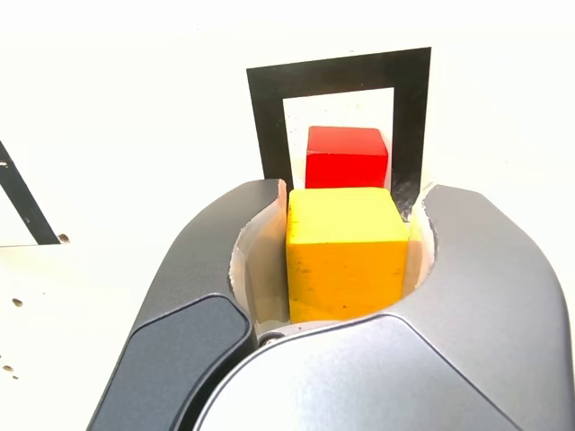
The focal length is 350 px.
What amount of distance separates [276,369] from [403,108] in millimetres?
177

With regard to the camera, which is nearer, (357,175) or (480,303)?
(480,303)

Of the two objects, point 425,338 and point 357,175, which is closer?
point 425,338

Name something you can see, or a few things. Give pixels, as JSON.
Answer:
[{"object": "yellow cube", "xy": [347, 260]}]

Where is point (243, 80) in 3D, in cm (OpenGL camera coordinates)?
(-2.3, 7.6, -19.5)

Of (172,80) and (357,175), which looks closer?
(357,175)

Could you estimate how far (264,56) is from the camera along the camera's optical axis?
188 mm

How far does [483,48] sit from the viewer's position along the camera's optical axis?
176 millimetres

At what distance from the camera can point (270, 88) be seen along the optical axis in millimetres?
196

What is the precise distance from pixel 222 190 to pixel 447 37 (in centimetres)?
15.5

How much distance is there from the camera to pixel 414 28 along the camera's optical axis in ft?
0.57

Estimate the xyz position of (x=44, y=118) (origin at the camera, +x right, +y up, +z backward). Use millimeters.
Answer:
(-151, 61, -218)

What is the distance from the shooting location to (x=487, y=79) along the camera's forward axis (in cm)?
18.3

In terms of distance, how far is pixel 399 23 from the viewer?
17.4 centimetres

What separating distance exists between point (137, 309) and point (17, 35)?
213 mm

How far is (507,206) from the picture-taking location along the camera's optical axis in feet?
0.72

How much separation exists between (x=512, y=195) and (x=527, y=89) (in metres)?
0.07

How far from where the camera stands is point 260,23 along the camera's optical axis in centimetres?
18.0
